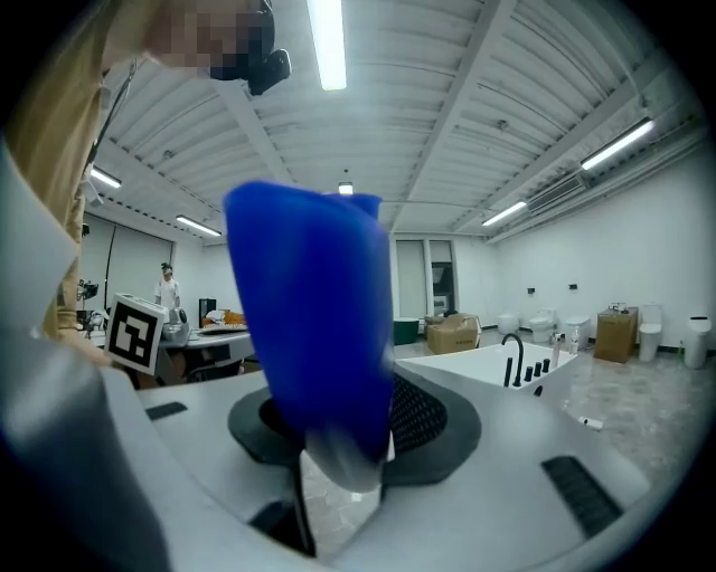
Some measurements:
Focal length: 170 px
Checking: how far is the spot at pixel (251, 277) from my camera right now in centimetres? Roughly is fine.

7 centimeters

What is the distance between the camera and the bottle seen at (313, 334) in centimetres? Roughly is fine.

7 centimeters

The spot at pixel (205, 270) is less than 800 centimeters from camera, true? Write 1 for yes and 0 for no.

1

Please report the distance between the lens and the spot at pixel (310, 183). Report lengths in centimetres. Roughly is fine.

244 centimeters

Give the 3D distance separating the spot at pixel (224, 294) and the bottle seen at (313, 334). Report lengths in centimetres. Roughly is fine.

573 centimeters

